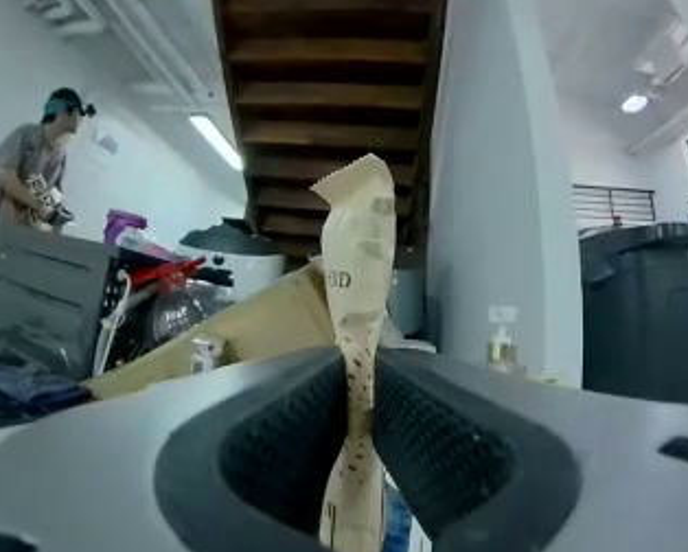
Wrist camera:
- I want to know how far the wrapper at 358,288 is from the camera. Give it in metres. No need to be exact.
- 0.1 m
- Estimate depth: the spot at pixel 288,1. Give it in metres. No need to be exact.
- 1.3 m
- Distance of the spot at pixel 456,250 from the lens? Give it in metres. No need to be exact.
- 1.6 m
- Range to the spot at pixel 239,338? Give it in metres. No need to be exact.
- 0.5 m
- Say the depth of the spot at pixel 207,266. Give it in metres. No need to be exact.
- 1.4 m
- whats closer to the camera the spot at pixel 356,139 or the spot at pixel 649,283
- the spot at pixel 649,283
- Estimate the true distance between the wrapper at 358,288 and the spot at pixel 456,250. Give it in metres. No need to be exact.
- 1.6 m
